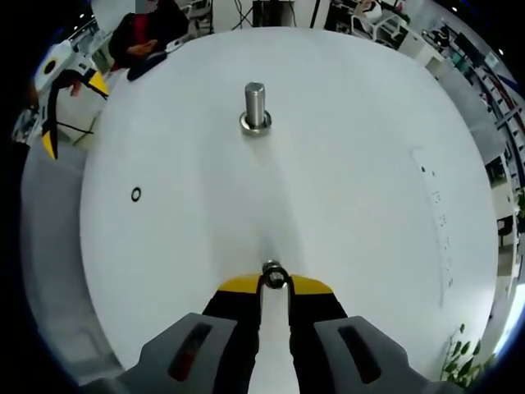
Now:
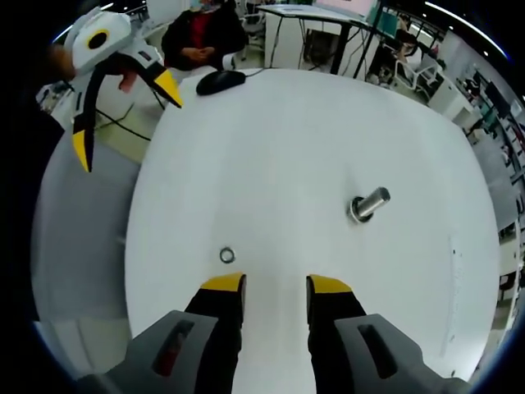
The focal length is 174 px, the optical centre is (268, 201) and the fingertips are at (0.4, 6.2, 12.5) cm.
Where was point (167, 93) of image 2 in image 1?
[98, 88]
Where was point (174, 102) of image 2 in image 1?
[103, 93]
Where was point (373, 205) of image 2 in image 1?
[255, 104]
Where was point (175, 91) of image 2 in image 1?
[104, 84]
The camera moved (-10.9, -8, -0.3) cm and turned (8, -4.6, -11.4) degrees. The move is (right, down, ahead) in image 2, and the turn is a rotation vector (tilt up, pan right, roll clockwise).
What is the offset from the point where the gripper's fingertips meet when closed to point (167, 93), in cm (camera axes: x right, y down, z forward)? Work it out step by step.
In image 1: (98, 88)
Lens distortion: too large to triangulate
Depth ≈ 13.6 cm
Right of the camera ≈ -10.8 cm
Down from the camera ≈ -11.5 cm
From the fingertips = (right, down, depth) − fingertips = (-10.8, -11.5, 13.6) − (0.4, 6.2, 12.5) = (-11.2, -17.7, 1.1) cm
Between the fingers? no
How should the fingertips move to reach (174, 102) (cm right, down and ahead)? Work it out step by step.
In image 1: (103, 93)
Lens distortion: too large to triangulate
Depth ≈ 14.5 cm
Right of the camera ≈ -10.2 cm
Down from the camera ≈ -10.6 cm
From the fingertips = (right, down, depth) − fingertips = (-10.2, -10.6, 14.5) − (0.4, 6.2, 12.5) = (-10.6, -16.8, 2.0) cm
Between the fingers? no
